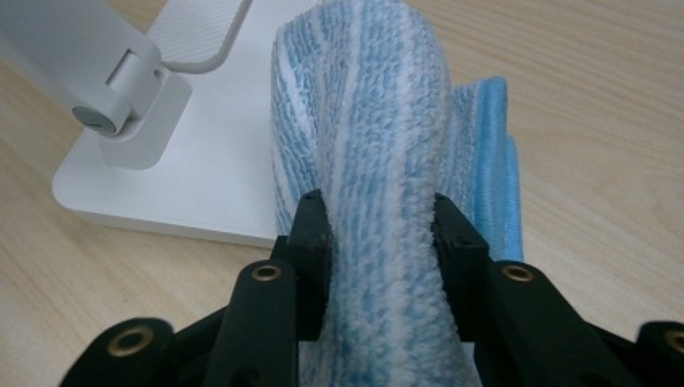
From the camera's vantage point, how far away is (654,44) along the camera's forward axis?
183mm

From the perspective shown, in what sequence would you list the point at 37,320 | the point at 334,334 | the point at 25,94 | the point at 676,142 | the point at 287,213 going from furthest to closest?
the point at 25,94 > the point at 676,142 > the point at 37,320 > the point at 287,213 > the point at 334,334

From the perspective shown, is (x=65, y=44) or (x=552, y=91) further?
(x=552, y=91)

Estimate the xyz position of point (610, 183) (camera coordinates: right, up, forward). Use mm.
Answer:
(111, 4, 144)

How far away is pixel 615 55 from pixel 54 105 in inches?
11.44

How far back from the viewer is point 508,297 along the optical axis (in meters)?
0.061

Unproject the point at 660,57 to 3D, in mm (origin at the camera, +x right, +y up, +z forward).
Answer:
(163, 69, 178)

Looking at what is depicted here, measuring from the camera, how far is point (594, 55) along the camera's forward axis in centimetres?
18.1

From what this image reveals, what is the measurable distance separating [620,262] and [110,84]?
195mm

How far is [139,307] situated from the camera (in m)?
0.127

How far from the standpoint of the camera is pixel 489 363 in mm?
61

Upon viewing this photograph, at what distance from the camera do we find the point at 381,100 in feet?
0.271

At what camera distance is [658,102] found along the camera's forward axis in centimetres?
16.4

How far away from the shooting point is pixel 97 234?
14.2 cm

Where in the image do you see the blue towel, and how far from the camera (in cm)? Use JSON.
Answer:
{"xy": [379, 162], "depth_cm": 7.8}

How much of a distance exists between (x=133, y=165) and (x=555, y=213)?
0.171m

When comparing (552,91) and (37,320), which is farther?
(552,91)

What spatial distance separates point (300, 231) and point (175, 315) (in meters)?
0.079
